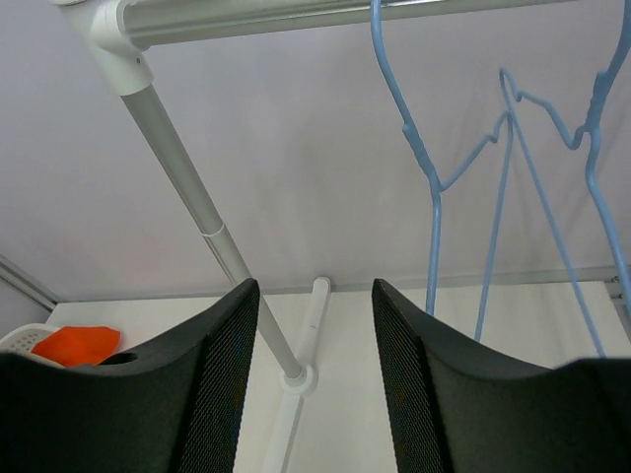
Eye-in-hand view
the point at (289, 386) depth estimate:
59 cm
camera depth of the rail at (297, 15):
17 cm
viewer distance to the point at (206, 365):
8 cm
